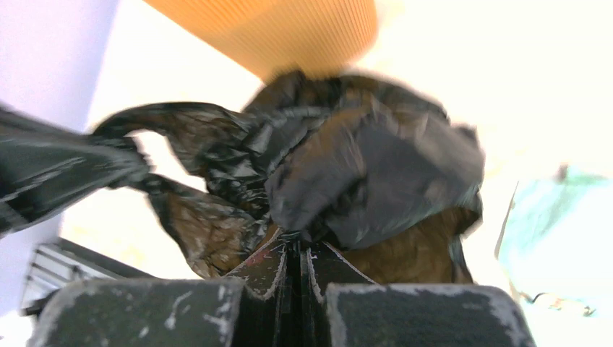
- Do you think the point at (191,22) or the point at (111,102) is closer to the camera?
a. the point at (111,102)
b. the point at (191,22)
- b
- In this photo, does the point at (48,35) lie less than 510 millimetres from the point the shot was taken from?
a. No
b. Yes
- a
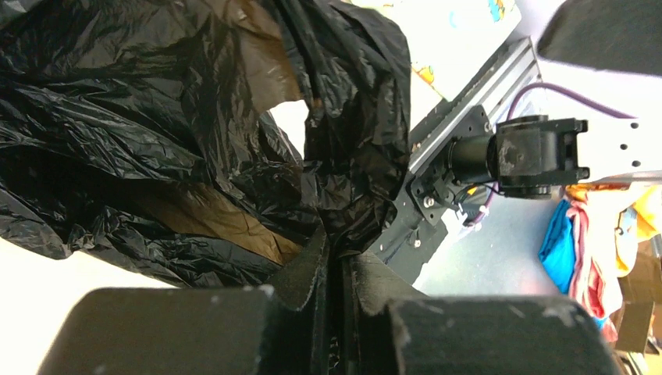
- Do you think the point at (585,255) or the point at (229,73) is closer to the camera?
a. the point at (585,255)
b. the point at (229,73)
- b
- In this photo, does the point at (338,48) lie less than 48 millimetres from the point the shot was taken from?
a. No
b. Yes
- a
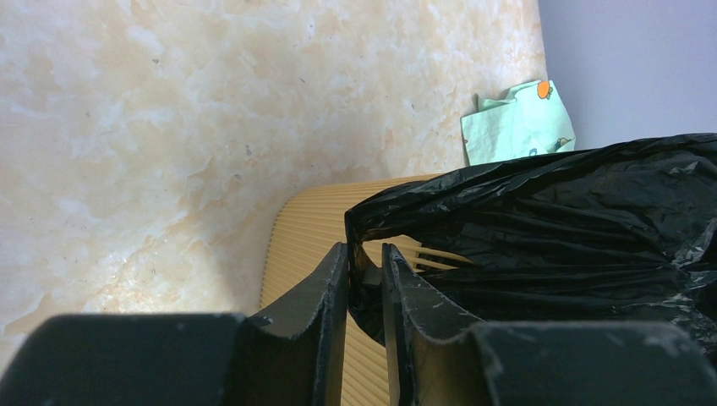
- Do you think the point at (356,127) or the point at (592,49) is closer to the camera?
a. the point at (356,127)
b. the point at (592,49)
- a
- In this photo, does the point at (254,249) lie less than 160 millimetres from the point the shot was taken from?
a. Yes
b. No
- b
